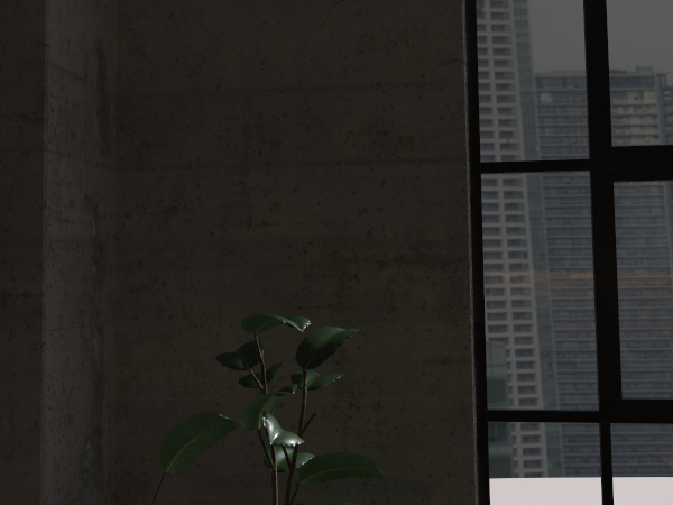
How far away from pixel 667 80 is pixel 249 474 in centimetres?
145

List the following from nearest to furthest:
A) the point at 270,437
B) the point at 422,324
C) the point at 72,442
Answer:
the point at 270,437 < the point at 72,442 < the point at 422,324

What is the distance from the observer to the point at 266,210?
8.40 feet

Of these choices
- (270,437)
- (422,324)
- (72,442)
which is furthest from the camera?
(422,324)

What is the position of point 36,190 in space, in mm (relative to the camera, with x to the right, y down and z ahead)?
(-667, -138, 2179)

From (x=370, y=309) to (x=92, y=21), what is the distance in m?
1.01

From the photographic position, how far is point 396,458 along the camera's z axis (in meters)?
2.50

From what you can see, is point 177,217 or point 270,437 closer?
point 270,437

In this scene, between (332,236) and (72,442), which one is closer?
(72,442)

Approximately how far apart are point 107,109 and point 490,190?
1017 millimetres

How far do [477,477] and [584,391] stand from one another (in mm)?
344

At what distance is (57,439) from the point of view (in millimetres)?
2240

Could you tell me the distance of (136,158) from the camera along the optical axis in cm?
261

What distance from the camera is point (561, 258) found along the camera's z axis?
254 cm

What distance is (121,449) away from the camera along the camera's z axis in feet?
8.50

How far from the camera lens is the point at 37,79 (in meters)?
2.18

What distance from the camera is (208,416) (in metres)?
1.89

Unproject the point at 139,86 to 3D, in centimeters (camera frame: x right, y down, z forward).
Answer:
(-52, -44, 261)

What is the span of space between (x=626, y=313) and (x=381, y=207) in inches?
26.0

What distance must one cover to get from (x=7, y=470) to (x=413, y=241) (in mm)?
1094

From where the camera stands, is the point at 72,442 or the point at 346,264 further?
the point at 346,264

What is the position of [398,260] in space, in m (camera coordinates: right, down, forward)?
(0.16, 0.02, 2.52)

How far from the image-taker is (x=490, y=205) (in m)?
2.56
